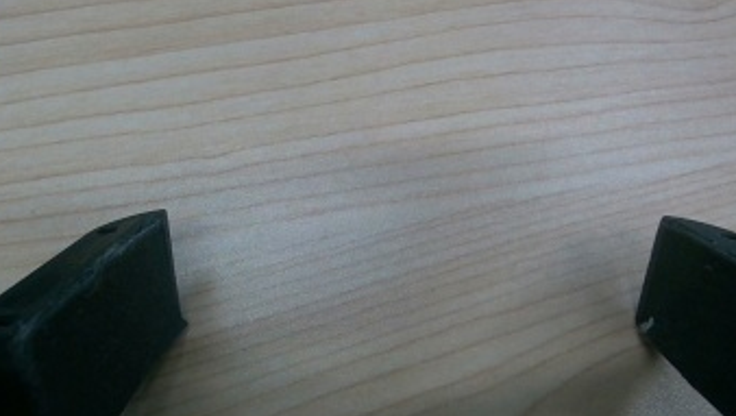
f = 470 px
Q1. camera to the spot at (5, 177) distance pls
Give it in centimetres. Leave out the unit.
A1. 11.8

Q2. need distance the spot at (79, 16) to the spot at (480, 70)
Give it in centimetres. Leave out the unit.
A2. 11.9

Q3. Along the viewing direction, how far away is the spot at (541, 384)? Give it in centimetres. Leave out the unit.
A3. 9.9

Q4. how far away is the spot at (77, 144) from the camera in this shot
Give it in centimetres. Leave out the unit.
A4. 12.2

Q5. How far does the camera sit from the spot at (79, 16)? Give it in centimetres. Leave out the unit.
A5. 14.0

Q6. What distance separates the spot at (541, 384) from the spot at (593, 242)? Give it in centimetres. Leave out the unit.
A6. 3.6

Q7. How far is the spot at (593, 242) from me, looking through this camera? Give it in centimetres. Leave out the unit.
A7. 11.2

